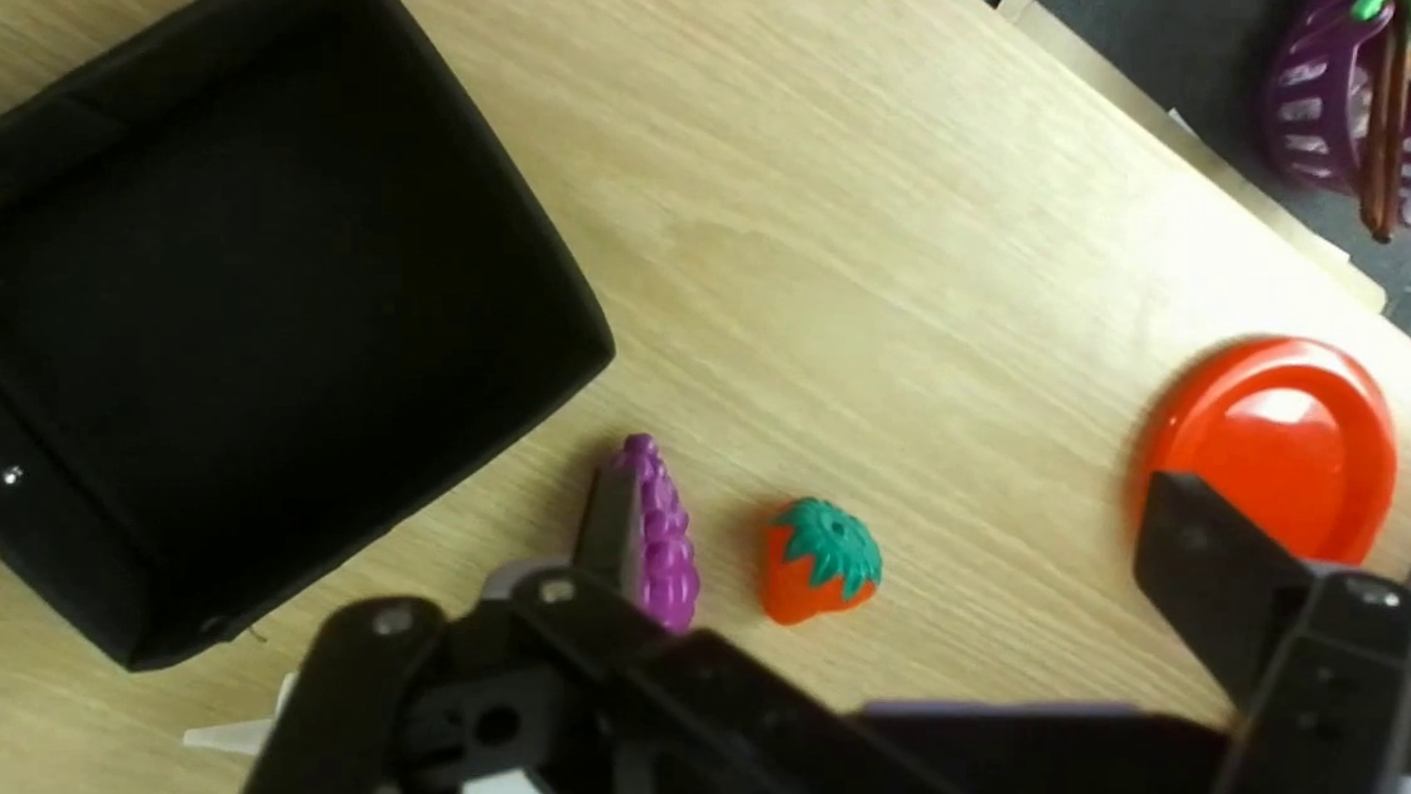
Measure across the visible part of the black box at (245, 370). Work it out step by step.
True size ≈ 14.1 cm
Edges: (58, 81), (362, 549)
Apparent size = √((362 - 58)² + (549 - 81)²) = 558 px
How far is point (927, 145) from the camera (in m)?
0.354
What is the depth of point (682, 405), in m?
0.347
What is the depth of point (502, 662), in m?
0.111
